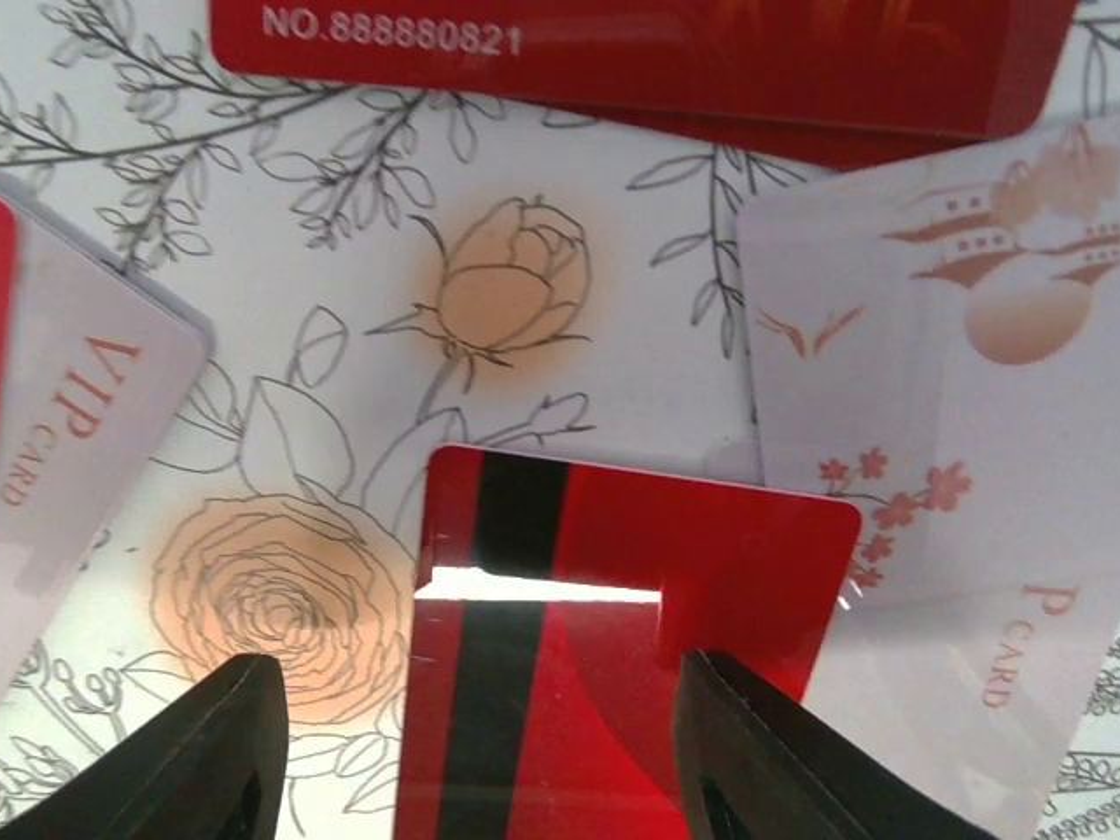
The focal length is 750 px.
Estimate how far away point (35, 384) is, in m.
0.10
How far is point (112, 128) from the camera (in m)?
0.09
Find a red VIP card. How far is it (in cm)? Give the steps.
Location: (900, 65)
Edge pixels: (226, 68), (1054, 68)
Apparent span = 1054 − 226 = 828 px
Real span ≈ 8.5 cm
Distance = focal length × real span ÷ apparent span = 750 × 8.5 ÷ 828 = 7.7 cm
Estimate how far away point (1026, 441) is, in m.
0.09
